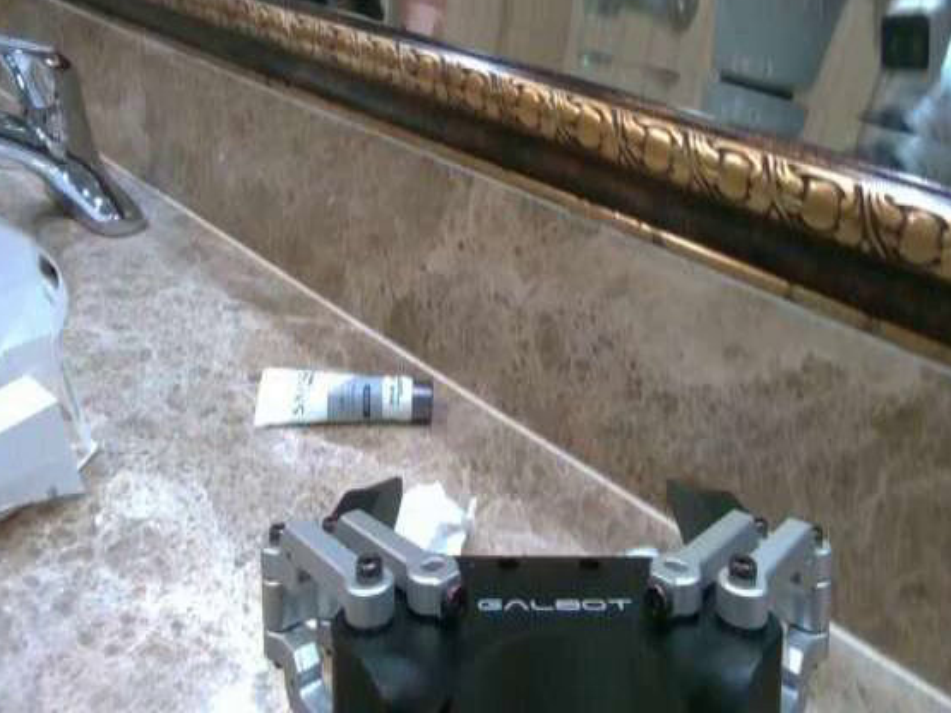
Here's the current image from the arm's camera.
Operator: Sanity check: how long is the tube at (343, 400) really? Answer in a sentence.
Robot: The longest measurement of the tube at (343, 400) is around 11.8 centimetres.
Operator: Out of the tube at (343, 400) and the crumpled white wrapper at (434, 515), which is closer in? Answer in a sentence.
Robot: When the tube at (343, 400) and the crumpled white wrapper at (434, 515) are compared by distance to the camera, the closer is the crumpled white wrapper.
